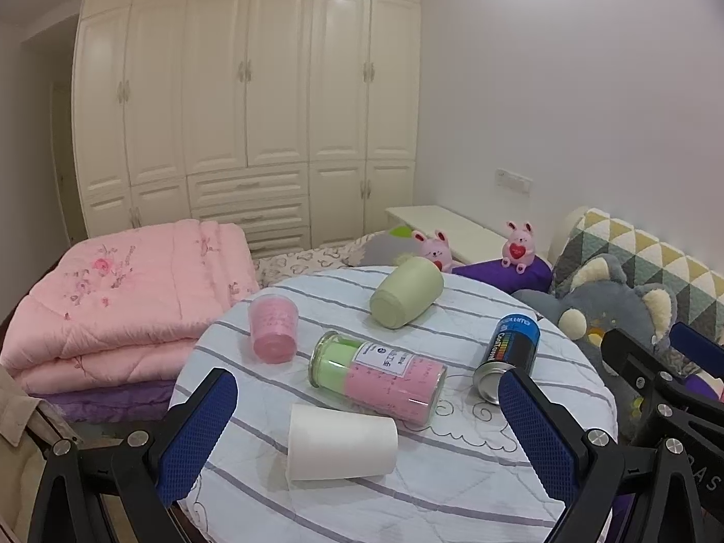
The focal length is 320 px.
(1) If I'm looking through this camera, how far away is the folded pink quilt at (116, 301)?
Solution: Approximately 71.0 centimetres.
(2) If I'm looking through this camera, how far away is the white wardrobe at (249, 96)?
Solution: Approximately 158.7 centimetres.
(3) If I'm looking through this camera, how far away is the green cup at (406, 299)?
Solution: Approximately 43.0 centimetres.
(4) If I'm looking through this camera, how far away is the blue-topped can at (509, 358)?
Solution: Approximately 30.2 centimetres.
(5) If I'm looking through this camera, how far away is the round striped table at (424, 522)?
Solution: Approximately 19.8 centimetres.
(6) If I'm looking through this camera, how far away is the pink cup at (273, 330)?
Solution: Approximately 35.8 centimetres.
